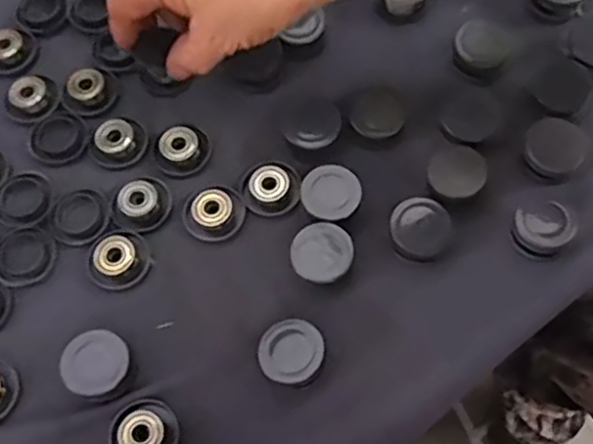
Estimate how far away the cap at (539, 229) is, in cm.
37.2
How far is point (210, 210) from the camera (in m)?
0.376
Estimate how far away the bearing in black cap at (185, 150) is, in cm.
39.6
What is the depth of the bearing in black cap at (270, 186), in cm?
38.9
